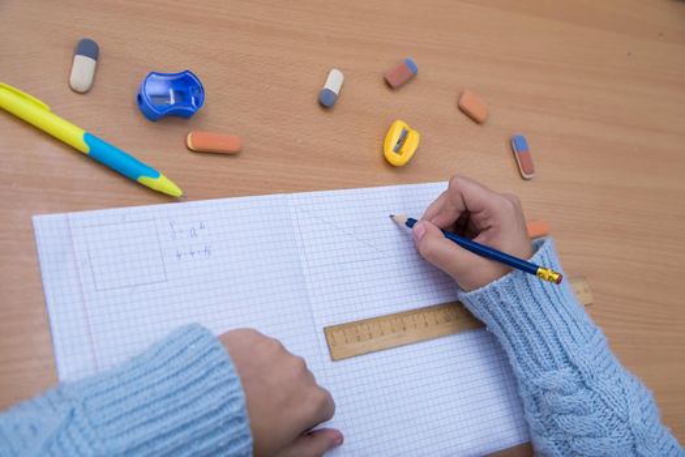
The longest measurement of the blue pencil sharpener at (x=170, y=94) is around 4 cm.
The longest measurement of the orange eraser at (x=213, y=142) is around 4 cm.
The longest measurement of the wooden ruler at (x=412, y=327) is around 17 cm.
The physical width of the wooden ruler at (x=412, y=327) comes out to 2 cm.
